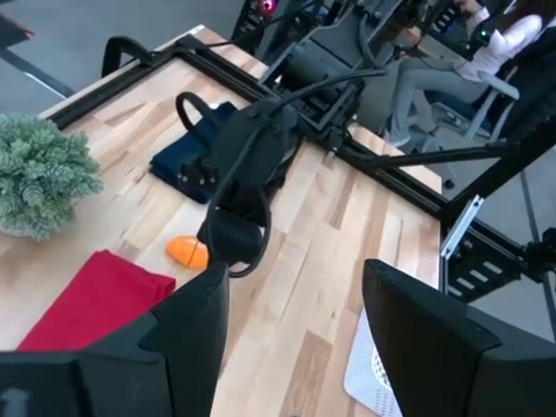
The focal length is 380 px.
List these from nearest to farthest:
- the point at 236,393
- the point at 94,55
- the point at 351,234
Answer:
the point at 236,393 < the point at 351,234 < the point at 94,55

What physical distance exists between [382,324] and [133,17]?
2.919 metres

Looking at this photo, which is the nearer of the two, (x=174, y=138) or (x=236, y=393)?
(x=236, y=393)

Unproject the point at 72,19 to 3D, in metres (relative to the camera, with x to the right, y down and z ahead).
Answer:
(-1.243, -1.144, 2.195)

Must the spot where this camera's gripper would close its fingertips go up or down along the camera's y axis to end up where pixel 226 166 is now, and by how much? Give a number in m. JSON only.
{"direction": "up", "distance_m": 0.058}

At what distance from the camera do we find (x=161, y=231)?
0.559m

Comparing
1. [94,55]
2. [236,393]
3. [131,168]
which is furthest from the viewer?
[94,55]

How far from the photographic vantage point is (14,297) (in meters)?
0.415

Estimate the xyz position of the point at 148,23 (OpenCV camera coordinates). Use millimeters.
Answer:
(-888, -1267, 2526)

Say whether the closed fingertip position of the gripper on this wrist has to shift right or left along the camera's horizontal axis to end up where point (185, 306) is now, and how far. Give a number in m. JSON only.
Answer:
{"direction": "left", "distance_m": 0.023}

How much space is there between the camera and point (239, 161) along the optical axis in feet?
1.063

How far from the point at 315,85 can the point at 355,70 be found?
58mm

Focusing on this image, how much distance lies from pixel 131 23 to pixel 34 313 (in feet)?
8.321

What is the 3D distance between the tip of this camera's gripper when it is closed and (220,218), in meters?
0.257

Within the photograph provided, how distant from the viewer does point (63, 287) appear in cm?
44.5

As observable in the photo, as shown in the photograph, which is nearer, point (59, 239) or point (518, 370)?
point (518, 370)

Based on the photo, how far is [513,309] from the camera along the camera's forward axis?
2328 mm

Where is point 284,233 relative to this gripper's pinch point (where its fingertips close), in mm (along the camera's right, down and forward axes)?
(6, 24, 558)

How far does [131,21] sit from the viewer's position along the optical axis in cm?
245.5

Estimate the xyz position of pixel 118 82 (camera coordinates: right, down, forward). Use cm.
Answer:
(-30.2, -23.8, 69.6)

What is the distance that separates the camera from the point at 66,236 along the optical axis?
19.11 inches

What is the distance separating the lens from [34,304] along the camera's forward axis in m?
0.420

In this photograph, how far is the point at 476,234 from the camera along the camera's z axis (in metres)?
0.914

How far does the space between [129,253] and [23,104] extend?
1.580m

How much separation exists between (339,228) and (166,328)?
68.9cm

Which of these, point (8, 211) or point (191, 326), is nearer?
point (191, 326)

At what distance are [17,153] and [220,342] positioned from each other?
1.306ft
